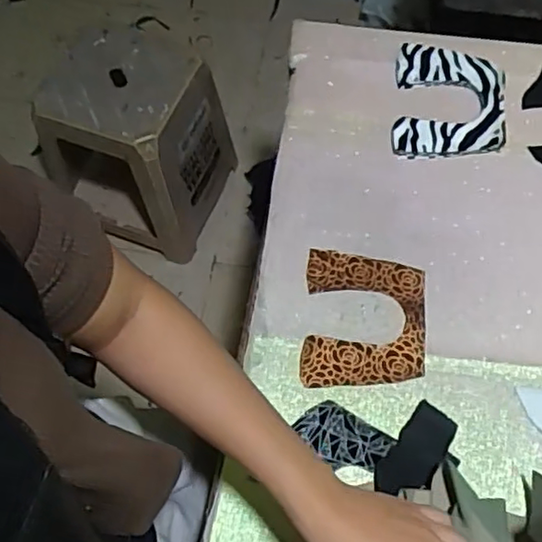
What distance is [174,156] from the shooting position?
1253 millimetres

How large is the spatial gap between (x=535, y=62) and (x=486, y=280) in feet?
0.979

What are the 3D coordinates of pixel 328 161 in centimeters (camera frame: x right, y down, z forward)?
(6.7, -12.9, 72.3)

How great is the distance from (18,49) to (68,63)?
1.789 ft

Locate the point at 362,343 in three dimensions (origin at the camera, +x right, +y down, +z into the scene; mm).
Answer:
(92, 73, 621)

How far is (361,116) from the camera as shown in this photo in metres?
0.749

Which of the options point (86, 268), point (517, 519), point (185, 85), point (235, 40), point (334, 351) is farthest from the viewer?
point (235, 40)

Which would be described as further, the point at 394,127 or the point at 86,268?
the point at 394,127

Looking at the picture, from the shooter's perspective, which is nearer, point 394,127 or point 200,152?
point 394,127

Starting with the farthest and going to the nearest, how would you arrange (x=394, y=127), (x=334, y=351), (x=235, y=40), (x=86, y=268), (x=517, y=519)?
(x=235, y=40)
(x=394, y=127)
(x=334, y=351)
(x=517, y=519)
(x=86, y=268)

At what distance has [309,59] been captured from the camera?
77.4 centimetres

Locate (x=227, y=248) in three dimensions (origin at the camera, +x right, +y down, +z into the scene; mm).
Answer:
(-102, -52, 1460)

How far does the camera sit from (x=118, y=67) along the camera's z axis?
1.215 m

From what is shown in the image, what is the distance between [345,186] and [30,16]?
58.14 inches

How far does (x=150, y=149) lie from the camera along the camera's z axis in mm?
1161

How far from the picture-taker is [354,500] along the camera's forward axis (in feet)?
1.356

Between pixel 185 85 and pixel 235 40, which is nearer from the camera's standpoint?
pixel 185 85

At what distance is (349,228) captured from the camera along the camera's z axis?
680 mm

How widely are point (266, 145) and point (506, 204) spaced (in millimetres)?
957

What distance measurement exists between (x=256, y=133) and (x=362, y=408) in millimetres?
1144

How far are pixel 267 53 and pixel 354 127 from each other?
3.545 feet

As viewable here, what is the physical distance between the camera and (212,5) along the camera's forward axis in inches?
69.57

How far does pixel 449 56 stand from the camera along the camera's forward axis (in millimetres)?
750
